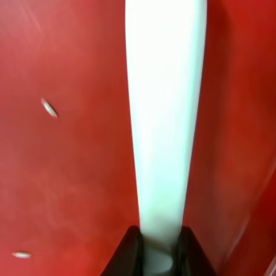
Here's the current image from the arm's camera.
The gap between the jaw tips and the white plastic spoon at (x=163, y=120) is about 4.4 cm.
